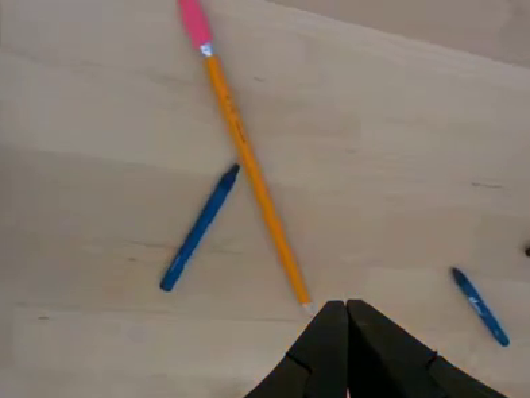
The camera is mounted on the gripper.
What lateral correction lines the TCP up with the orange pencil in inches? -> Left 2.5 inches.
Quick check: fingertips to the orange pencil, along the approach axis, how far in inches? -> About 5.8 inches.
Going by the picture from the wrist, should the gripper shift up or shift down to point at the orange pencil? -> Up.
